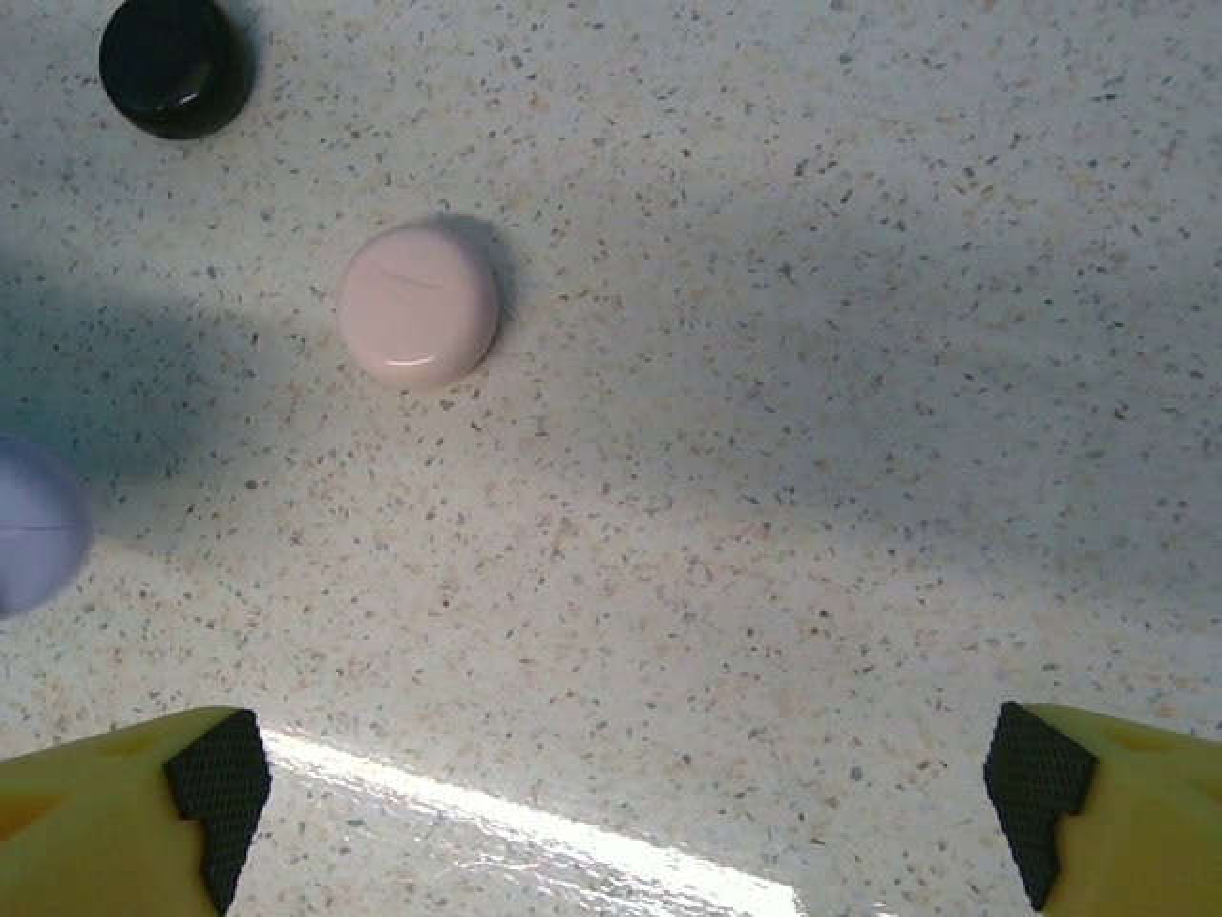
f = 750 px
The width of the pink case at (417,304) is 0.05 m.
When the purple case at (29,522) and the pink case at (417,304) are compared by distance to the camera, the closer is the purple case.
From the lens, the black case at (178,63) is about 0.24 m away.
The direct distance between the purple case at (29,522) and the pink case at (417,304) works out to 0.11 m.
